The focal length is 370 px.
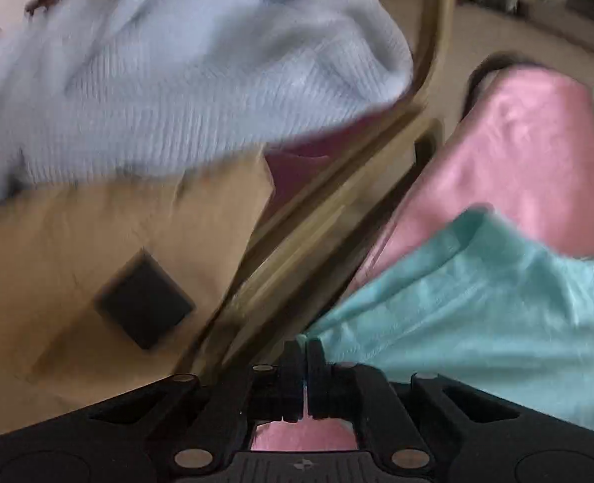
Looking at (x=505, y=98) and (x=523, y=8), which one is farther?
(x=523, y=8)

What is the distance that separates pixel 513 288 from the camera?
0.174m

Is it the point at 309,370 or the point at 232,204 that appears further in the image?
the point at 232,204

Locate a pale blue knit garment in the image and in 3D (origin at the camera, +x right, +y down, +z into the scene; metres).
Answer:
(162, 65), at (-0.054, -0.071, 0.130)

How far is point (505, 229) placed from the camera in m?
0.187

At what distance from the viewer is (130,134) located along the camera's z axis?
0.119 metres

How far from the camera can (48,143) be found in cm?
11.5

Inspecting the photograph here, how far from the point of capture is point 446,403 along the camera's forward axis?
0.075 metres

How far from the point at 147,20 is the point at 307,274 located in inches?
5.97

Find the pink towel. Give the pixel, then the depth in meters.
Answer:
(536, 170), 0.251 meters

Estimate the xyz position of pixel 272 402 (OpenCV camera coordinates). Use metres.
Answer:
(-0.007, 0.044, 0.094)

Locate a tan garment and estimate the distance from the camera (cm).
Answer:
(52, 270), 11.8 cm

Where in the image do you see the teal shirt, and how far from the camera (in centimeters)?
(491,304), 17.4 centimeters

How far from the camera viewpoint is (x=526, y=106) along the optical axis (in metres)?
0.315

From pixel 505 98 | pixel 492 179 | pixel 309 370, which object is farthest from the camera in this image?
pixel 505 98

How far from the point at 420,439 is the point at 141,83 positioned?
0.145 metres

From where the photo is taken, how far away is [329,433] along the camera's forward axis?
15.0 cm

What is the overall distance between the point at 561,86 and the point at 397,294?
380 millimetres

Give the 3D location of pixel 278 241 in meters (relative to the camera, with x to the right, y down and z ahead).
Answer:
(-0.009, 0.000, 0.192)

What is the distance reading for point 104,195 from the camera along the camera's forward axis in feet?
0.403

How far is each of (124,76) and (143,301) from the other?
8.8 cm
